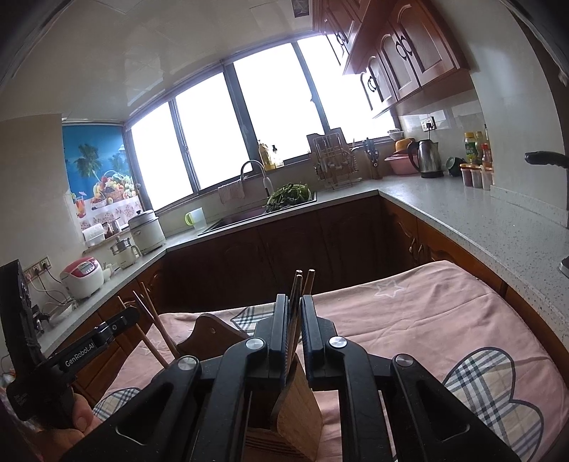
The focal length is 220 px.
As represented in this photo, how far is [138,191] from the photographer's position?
1.971 m

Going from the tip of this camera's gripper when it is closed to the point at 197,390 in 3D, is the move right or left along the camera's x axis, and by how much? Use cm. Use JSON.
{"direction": "left", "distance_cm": 3.1}

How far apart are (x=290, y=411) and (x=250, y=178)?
5.636ft

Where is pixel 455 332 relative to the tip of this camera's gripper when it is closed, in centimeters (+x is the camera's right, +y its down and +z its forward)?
(25.0, 9.7, 11.2)

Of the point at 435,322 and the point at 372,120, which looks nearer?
the point at 435,322

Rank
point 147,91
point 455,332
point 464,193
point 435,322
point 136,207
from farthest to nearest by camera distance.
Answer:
point 136,207
point 147,91
point 464,193
point 435,322
point 455,332

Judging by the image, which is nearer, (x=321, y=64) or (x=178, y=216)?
(x=321, y=64)

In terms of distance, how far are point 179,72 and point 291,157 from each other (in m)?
1.432

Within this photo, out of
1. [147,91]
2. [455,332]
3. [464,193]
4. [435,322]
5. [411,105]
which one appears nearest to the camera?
[455,332]

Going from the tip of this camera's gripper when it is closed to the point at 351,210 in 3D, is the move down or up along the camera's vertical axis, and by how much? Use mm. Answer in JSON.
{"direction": "up", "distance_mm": 219}

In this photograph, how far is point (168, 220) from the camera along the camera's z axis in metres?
1.953

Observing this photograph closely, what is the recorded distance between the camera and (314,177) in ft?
5.356

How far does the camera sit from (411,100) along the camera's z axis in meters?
0.909

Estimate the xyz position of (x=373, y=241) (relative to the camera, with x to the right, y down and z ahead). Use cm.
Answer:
(48.7, -1.4, 119.7)

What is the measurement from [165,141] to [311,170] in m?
1.574

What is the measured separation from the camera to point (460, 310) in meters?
0.271

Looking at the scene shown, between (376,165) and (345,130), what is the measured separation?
0.526 meters

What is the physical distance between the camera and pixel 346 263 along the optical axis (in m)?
1.276

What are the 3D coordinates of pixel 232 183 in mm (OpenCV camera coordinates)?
(-473, -498, 1728)

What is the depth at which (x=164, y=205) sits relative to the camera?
2.099 meters

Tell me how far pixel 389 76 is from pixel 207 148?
1.687m

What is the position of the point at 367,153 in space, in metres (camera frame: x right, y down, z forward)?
(0.551, -0.641, 1.388)

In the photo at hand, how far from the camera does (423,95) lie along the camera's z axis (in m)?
0.768

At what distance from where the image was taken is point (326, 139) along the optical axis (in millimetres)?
1380

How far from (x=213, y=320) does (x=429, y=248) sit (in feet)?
2.297

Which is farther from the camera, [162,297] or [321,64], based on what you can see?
[321,64]

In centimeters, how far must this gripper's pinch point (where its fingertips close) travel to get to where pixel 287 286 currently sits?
127.5
